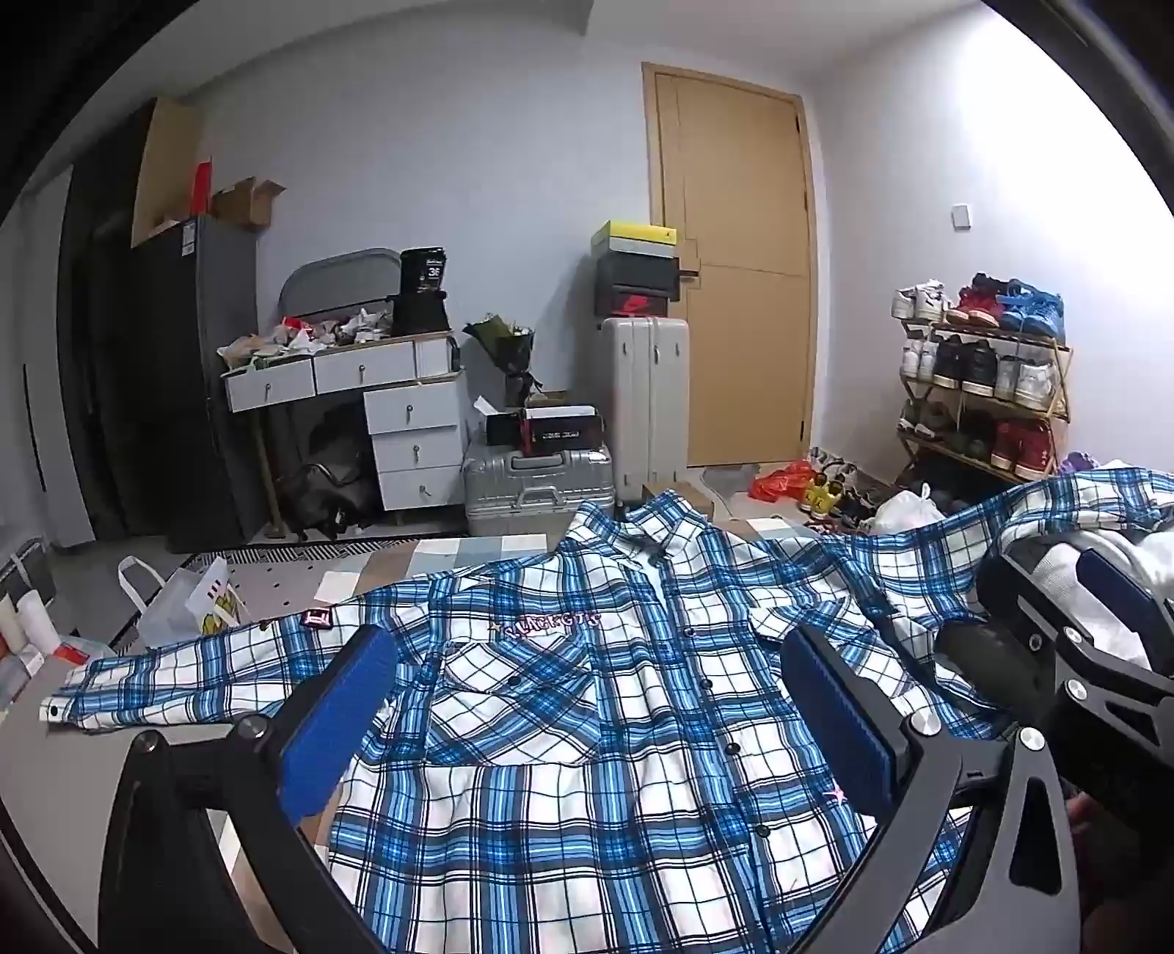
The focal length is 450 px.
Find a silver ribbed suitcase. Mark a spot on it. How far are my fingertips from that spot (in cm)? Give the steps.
Where the fingertips would meet: pixel (585, 620), depth: about 13.1 cm
Silver ribbed suitcase: pixel (511, 492), depth: about 133.5 cm
Forward = object depth - fingertip depth = 133.5 - 13.1 = 120.4 cm
Right of the fingertips: about -22.2 cm
Down from the fingertips: about -6.5 cm
Straight-line distance = sqrt(forward^2 + right^2 + down^2) = sqrt(120.4^2 + (-22.2)^2 + (-6.5)^2) = 122.6 cm
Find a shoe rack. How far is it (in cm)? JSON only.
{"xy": [927, 329], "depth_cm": 111.4}
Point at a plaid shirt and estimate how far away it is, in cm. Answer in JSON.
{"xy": [588, 759], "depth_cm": 28.9}
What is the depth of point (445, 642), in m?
0.41
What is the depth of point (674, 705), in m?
0.34
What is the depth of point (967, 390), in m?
0.94
